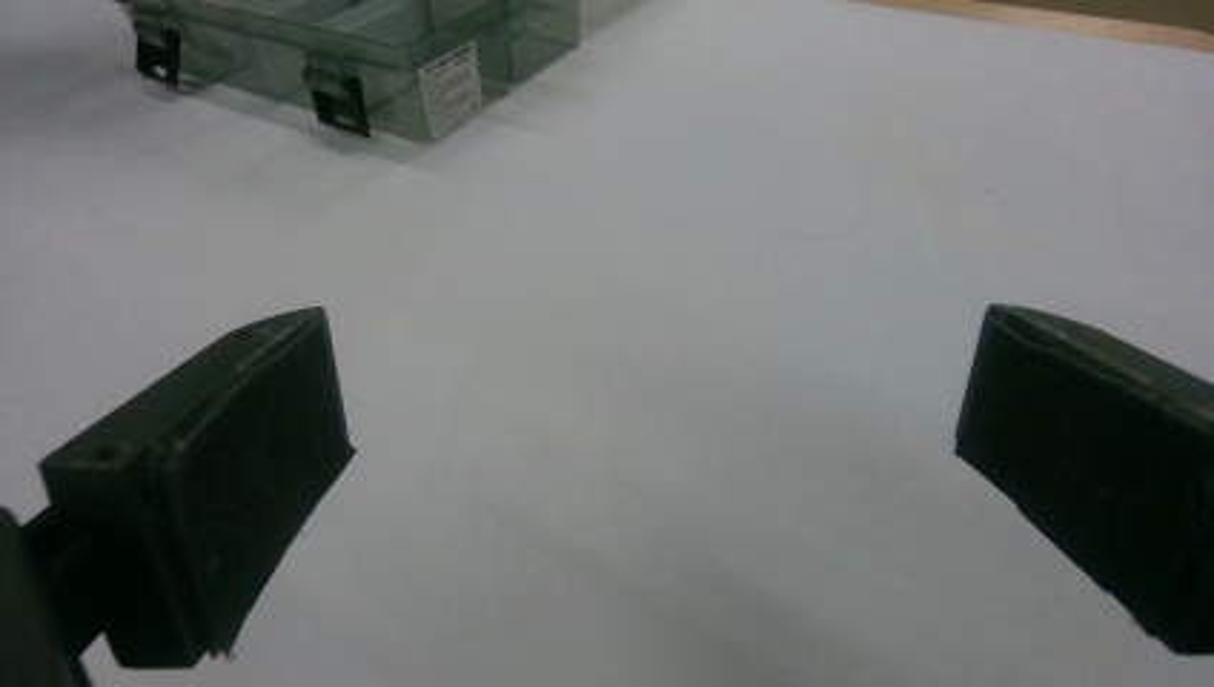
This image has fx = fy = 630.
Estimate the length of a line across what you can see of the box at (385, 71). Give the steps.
True size ~ 19.4 cm
Edge pixels: (138, 71), (539, 71)
Size in the image = 539 - 138 = 401 px
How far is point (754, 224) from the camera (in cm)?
22.2
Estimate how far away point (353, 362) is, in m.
0.181
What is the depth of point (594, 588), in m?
0.134
